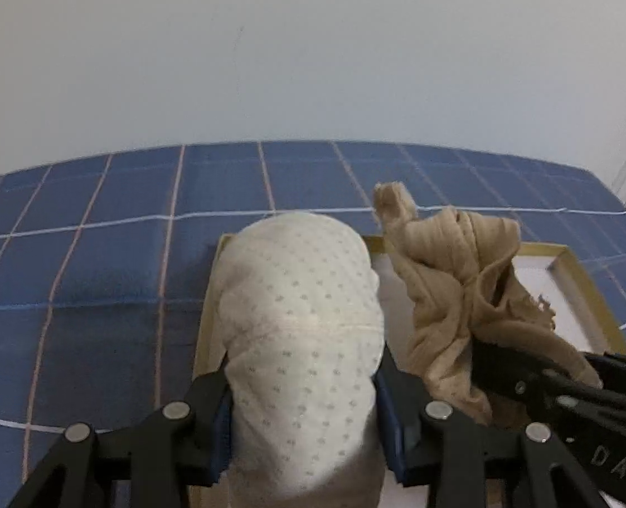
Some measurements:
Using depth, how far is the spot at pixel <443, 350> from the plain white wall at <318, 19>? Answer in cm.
38.6 cm
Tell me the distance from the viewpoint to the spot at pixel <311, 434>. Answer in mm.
77 mm
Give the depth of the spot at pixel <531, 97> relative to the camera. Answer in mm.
456 mm
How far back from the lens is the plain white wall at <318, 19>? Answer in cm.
34.3 cm
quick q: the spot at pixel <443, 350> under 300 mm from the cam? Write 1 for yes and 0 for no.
1
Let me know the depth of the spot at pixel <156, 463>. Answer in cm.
5.6 cm
